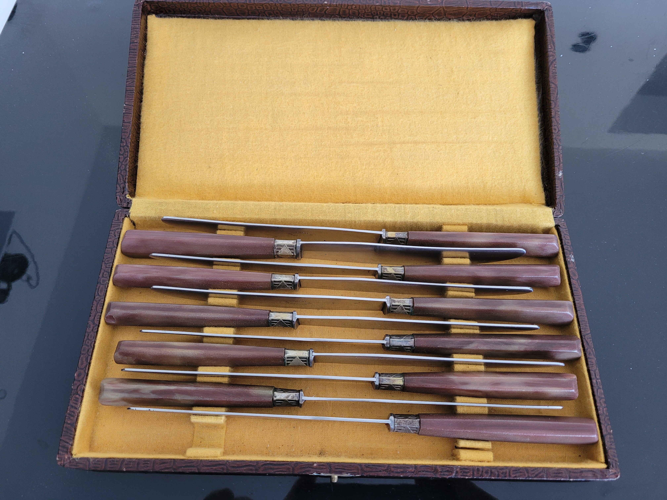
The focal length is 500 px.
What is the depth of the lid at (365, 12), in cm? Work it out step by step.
Edges: (124, 101), (559, 107)
True size ≈ 28.1 cm
Size in pixels = √((559 − 124)² + (107 − 101)²) = 435 px
Depth = focal length × true size / size in pixels = 500 × 28.1 / 435 = 32.3 cm
